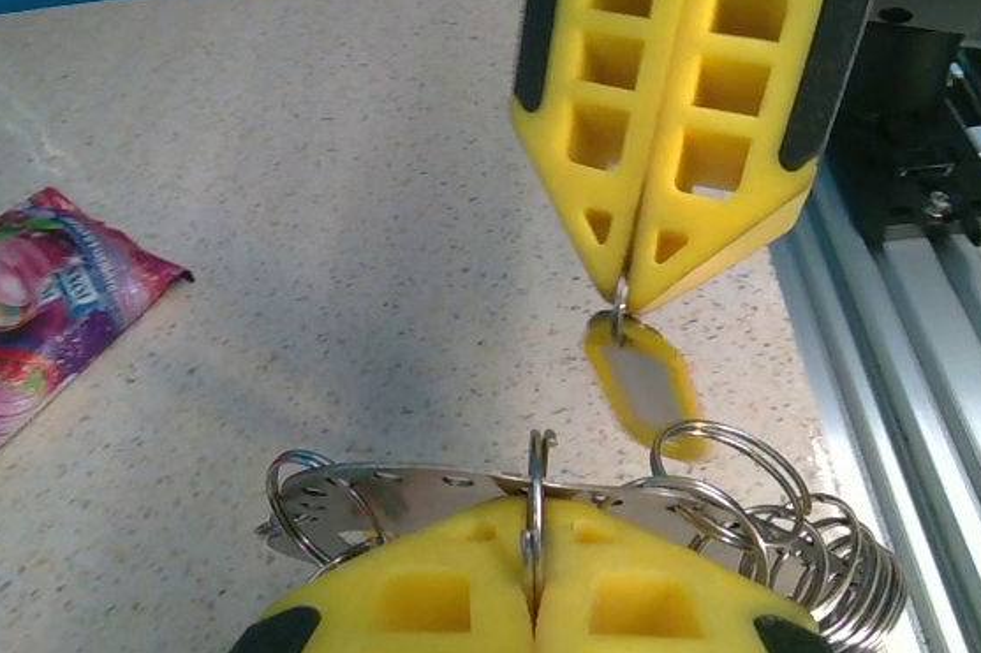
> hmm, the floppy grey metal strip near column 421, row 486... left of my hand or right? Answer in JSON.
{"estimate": "left"}
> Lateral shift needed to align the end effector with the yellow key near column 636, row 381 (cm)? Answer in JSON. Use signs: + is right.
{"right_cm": 1.9}
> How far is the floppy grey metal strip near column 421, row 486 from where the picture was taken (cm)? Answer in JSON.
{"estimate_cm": 10.4}
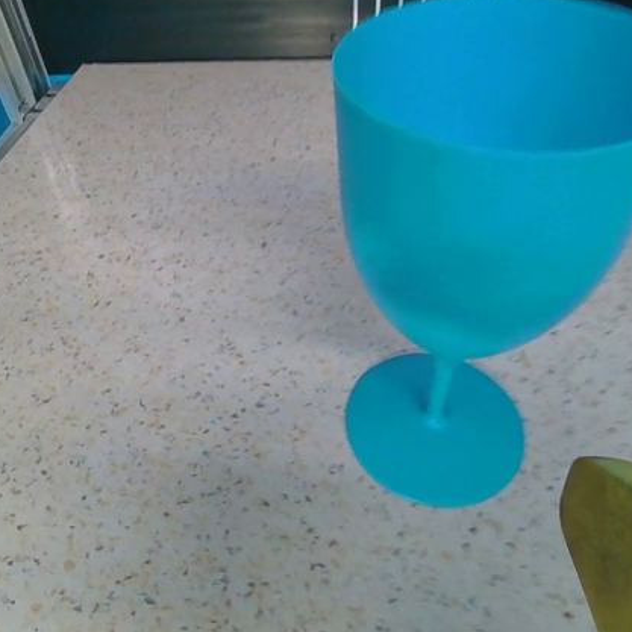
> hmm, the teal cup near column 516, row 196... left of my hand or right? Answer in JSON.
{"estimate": "right"}
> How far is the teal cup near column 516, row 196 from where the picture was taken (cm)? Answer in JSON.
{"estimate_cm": 12.0}
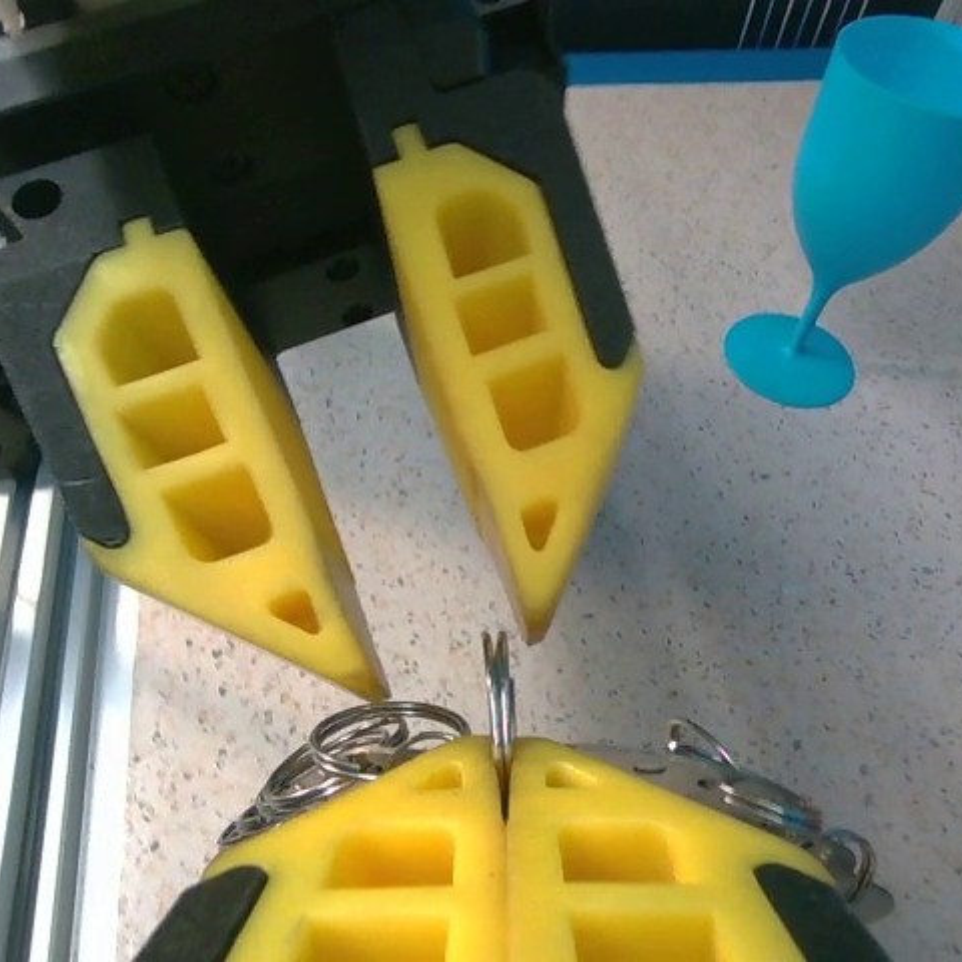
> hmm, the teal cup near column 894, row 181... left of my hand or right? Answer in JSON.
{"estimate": "right"}
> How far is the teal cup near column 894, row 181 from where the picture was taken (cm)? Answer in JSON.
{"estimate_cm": 31.4}
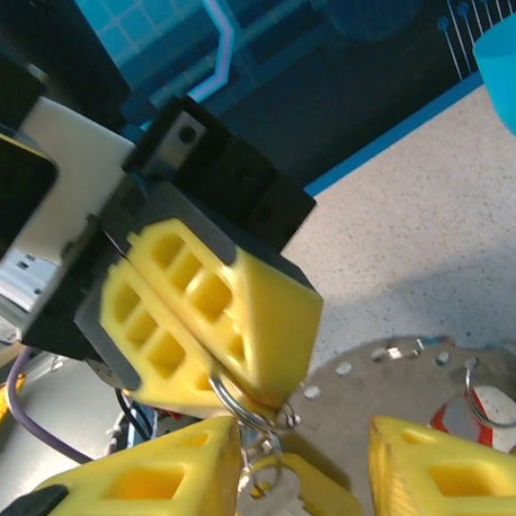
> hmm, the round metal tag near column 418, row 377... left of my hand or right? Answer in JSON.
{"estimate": "right"}
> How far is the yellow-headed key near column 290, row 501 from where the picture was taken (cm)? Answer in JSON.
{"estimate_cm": 10.4}
